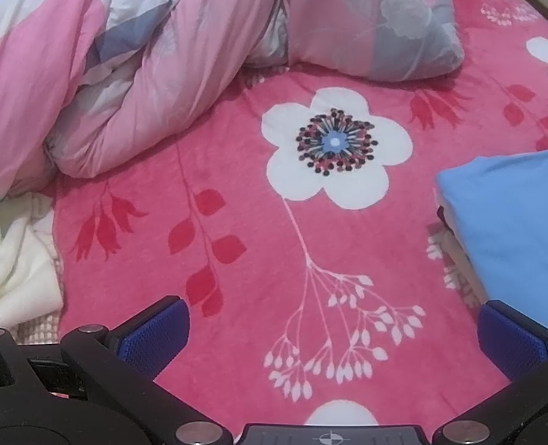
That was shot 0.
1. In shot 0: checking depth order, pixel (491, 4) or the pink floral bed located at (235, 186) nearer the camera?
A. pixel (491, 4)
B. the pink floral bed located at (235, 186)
B.
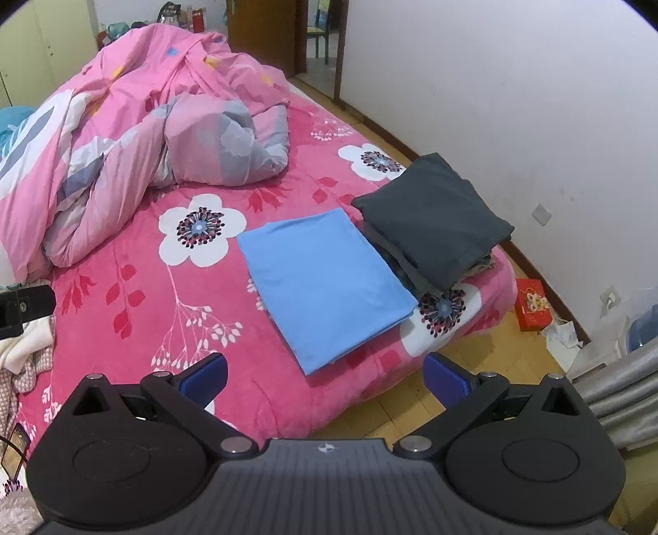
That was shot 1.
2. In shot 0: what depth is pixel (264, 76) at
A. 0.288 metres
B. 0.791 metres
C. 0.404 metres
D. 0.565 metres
B.
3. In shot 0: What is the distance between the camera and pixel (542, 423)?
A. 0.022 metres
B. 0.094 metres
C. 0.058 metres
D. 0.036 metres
C.
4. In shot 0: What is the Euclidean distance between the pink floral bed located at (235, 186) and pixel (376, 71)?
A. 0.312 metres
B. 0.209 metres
A.
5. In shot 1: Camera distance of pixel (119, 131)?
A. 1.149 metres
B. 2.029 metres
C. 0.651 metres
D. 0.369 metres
C.
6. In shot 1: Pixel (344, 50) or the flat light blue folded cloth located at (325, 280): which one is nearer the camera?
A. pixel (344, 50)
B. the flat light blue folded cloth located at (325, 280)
B.
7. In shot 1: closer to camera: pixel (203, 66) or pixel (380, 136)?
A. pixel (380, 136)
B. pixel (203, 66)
B.
